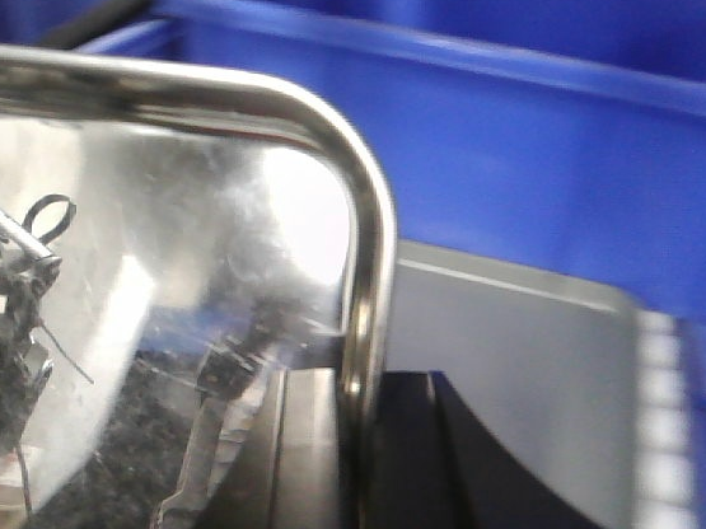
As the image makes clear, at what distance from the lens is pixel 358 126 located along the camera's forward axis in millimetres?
446

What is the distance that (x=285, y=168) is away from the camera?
0.466 feet

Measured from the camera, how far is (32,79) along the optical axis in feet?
0.45

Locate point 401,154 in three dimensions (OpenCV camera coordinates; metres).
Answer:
(0.035, -0.079, 0.447)

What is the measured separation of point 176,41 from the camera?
464mm

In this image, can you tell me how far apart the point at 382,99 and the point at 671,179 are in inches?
7.51

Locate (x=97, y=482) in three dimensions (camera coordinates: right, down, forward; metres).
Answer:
(-0.059, 0.050, 0.147)

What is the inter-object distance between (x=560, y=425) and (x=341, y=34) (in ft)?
0.92

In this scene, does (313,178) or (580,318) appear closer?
(313,178)

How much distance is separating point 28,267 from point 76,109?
4.2cm

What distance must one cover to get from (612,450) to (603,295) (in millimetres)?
121

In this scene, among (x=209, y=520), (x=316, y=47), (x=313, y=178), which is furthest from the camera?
(x=316, y=47)

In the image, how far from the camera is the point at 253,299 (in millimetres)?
144

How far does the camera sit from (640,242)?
0.43 meters

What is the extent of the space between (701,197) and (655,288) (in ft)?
0.24

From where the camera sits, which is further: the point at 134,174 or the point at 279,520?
the point at 134,174

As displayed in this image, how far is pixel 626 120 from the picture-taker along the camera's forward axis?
384 millimetres

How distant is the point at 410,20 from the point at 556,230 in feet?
1.25

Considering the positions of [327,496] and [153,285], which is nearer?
[327,496]

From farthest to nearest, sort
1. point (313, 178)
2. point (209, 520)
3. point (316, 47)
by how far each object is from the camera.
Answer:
point (316, 47) → point (313, 178) → point (209, 520)

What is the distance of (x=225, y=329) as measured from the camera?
5.74 inches

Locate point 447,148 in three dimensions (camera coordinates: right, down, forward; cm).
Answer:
(6.5, -8.1, 43.5)

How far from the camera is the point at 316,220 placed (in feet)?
0.46
